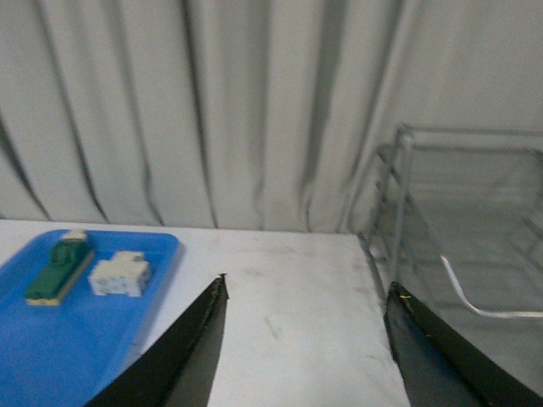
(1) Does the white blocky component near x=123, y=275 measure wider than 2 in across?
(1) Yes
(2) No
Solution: 1
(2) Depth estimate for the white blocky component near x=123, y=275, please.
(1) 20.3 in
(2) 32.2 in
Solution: 1
